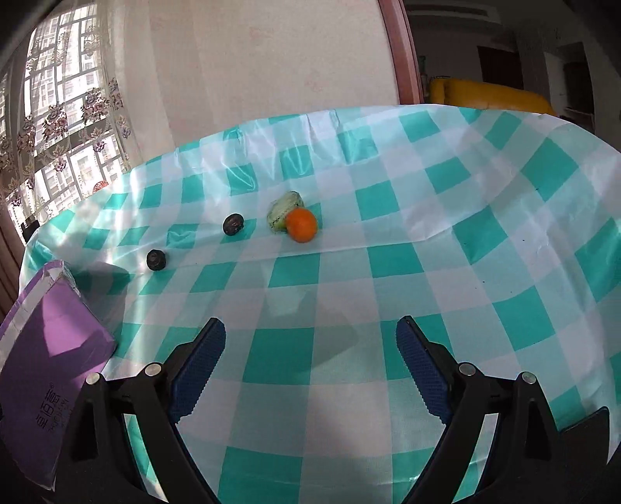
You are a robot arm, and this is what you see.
camera distance: the surface at x=217, y=105 less than the surface at x=303, y=416? (Y/N)
N
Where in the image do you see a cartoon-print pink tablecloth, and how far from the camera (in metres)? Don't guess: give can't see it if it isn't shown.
can't see it
Out of the surface at x=235, y=109 and the surface at x=141, y=197, which is closer in?
surface at x=141, y=197
Locate a dark round fruit with one point. Don't guess: give can't see it if it isn't shown.
x=233, y=224
Give the pixel coordinates of a teal-and-white checked tablecloth. Don't guess: give can't see it if it isn't shown.
x=427, y=271
Check whether the camera can see an orange. (Y/N)
Y
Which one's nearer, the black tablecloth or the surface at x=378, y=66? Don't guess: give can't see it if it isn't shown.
can't see it
